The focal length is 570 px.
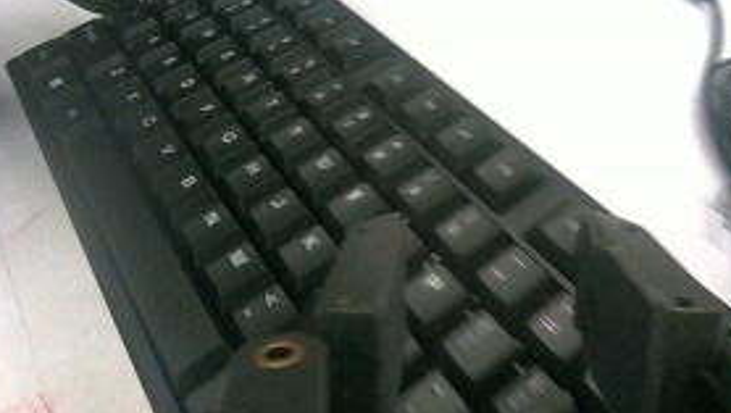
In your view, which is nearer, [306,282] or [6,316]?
[306,282]

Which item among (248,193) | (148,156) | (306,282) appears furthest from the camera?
(148,156)

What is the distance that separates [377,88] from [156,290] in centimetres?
9.6

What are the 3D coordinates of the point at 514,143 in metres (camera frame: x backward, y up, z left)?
(-0.176, 0.020, -0.047)

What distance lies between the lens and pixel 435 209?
0.16m

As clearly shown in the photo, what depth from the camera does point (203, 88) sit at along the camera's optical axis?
0.720 ft

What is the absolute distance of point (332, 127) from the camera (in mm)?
193

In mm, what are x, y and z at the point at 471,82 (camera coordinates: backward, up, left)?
(-227, 49, -43)

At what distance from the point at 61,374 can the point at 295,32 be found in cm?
14.7

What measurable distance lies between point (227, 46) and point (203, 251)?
9.8 cm

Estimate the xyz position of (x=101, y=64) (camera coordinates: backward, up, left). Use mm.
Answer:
(-243, 56, 103)

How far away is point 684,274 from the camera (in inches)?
2.97

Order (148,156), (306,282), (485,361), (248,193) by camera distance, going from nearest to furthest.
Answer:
(485,361)
(306,282)
(248,193)
(148,156)

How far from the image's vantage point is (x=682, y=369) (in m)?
0.07

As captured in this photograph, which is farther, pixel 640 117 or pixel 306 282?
pixel 640 117

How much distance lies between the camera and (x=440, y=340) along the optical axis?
5.45 inches

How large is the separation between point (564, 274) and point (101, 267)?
0.447 feet

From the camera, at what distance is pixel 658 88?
0.683 ft

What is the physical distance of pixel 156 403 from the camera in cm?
15.0

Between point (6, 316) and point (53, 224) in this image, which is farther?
point (53, 224)

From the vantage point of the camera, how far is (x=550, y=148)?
19.9 cm

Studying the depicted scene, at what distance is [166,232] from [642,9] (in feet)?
0.70

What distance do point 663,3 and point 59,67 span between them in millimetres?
255
